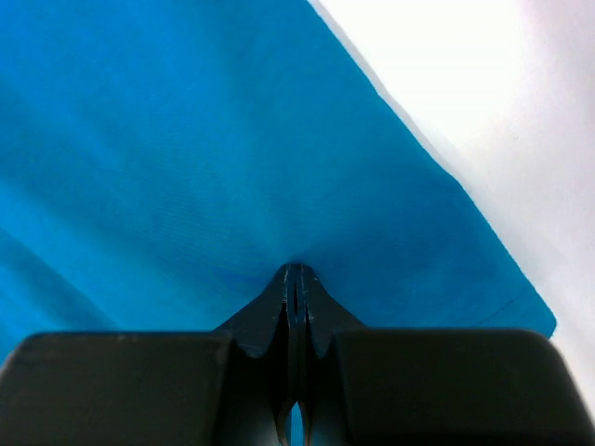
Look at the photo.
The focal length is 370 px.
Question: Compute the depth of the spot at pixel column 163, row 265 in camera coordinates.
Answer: about 14.4 cm

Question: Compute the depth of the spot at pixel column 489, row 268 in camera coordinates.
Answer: about 14.4 cm

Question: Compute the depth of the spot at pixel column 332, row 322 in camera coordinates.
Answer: about 8.5 cm

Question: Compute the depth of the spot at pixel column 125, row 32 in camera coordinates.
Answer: about 11.6 cm

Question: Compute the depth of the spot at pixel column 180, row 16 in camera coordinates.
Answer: about 11.5 cm

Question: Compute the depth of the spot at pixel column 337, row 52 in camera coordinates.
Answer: about 11.7 cm

